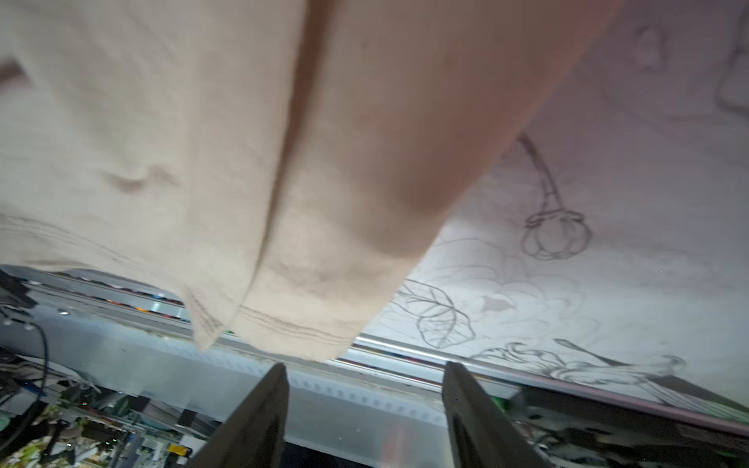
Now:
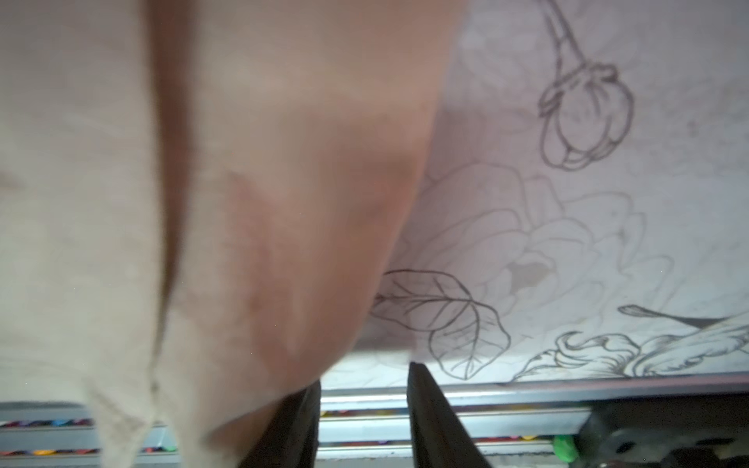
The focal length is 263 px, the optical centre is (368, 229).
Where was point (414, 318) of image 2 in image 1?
[411, 306]
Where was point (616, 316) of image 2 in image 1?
[552, 343]
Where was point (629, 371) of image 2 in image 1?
[554, 375]
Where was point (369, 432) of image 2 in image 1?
[363, 358]
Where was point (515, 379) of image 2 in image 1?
[472, 357]
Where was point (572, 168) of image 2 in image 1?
[541, 259]
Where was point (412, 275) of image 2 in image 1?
[416, 284]
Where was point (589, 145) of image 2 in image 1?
[555, 250]
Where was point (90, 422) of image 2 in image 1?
[178, 303]
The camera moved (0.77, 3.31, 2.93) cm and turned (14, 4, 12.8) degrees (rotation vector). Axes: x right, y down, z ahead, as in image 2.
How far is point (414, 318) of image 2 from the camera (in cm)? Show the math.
Same point in image 1: (411, 306)
Lens distortion: small
Corrected for the turn = (411, 306) rotated by (-14, -4, -12.8) degrees = (421, 370)
Parallax in y = 370 - 318 = 52 px
Pixels from centre = 370 - 229 = 141 px
Depth = (focal length · move down - pixels from centre · move ahead) / parallax = (263 · 3.31 - 141 · 2.93) / 52 = (870.53 - 413.13) / 52 = 457.4 / 52 = 8.8 cm
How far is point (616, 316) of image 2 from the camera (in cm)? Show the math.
Same point in image 1: (552, 343)
Lens distortion: small, but non-square pixels can throw off triangulation
Depth by eye ≈ 9.0 cm
